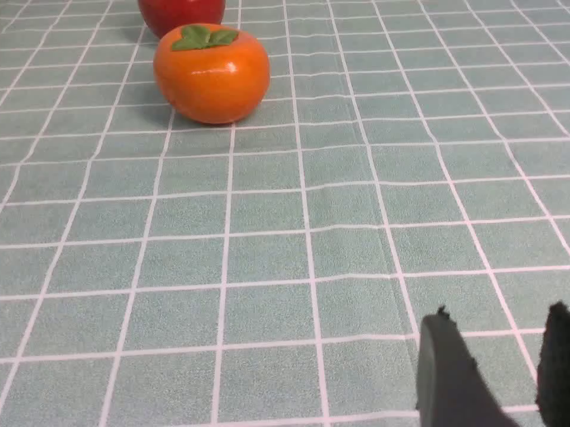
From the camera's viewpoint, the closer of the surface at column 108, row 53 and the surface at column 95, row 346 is the surface at column 95, row 346.
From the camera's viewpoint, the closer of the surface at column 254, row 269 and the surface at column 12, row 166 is the surface at column 254, row 269.
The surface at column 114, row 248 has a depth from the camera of 12.3 in.
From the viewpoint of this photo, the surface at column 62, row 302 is 11.2 in away.
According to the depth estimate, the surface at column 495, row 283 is 11.1 in from the camera.
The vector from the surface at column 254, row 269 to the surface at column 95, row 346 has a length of 3.5 in.
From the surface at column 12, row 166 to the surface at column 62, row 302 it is 5.6 in.
